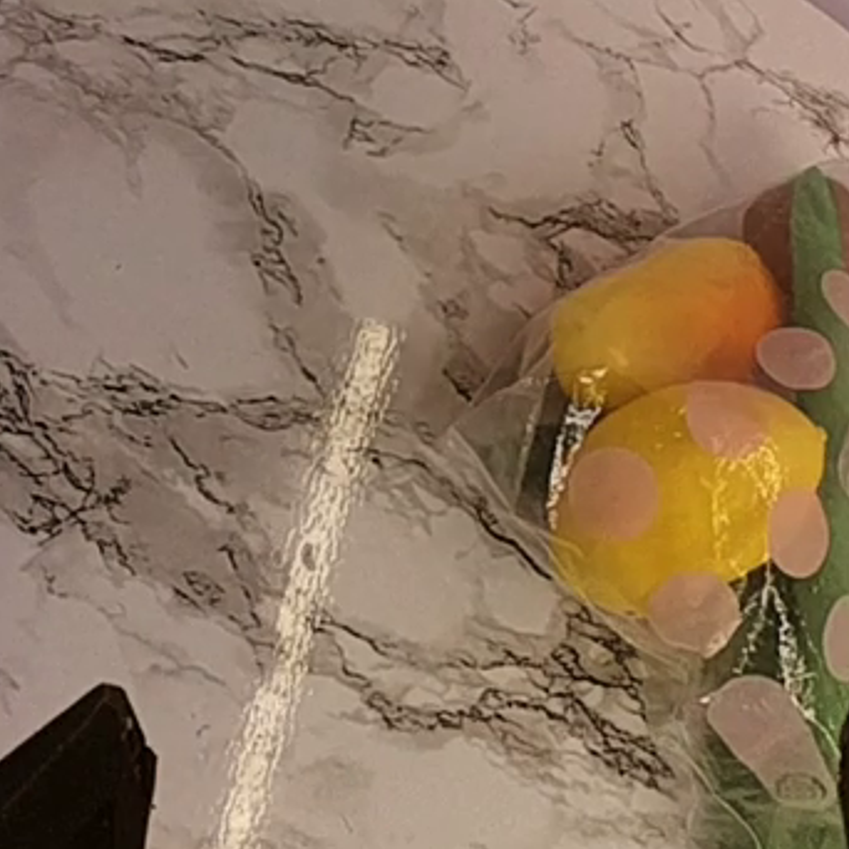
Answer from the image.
If you cropped rows off the top of the photo one at a time, which of the long green pod at x=825, y=239 or the lemon at x=681, y=492 would disappear first?
The long green pod.
If a zoomed-in crop is centered on the lemon at x=681, y=492 and I want it on the long green pod at x=825, y=239 instead, which way do I slide the crop, right or left?
Right.
Hauling the long green pod at x=825, y=239 over to the lemon at x=681, y=492, which side of the long green pod at x=825, y=239 is the trailing side, left or right?
Right.
